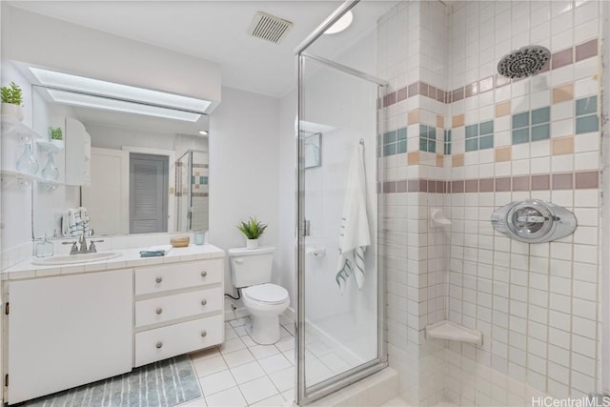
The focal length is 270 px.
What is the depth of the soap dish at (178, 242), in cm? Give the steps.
Edge pixels: (170, 242), (189, 241)
Actual span ≈ 16.5 cm
Apparent span = √((189 − 170)² + (242 − 241)²) = 19 px
Depth = focal length × actual span ÷ apparent span = 270 × 16.5 ÷ 19 = 234.5 cm
